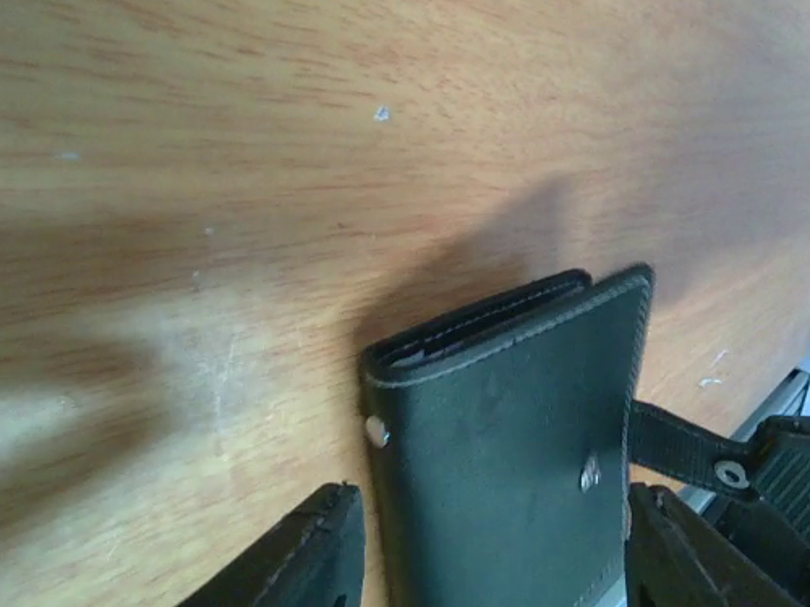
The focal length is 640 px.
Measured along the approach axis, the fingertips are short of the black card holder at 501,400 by 0.043 m.
